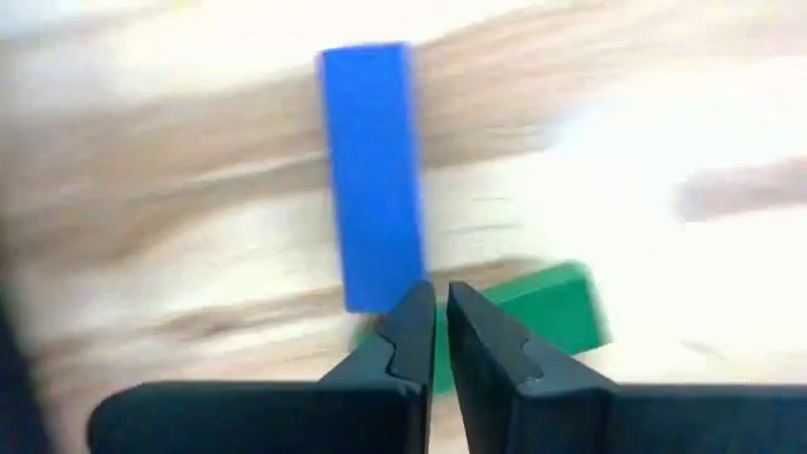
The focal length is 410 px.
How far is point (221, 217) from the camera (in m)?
0.14
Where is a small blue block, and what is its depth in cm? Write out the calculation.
Pixel: (366, 71)
Endpoints: (331, 182), (417, 175)
Size in pixels = √((417 - 331)² + (182 - 175)²) = 86 px
Actual size ≈ 2.5 cm
Depth = focal length × actual size / size in pixels = 410 × 2.5 / 86 = 11.9 cm
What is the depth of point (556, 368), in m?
0.06
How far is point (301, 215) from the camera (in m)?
0.14
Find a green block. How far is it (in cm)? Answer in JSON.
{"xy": [547, 298], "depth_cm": 12.4}
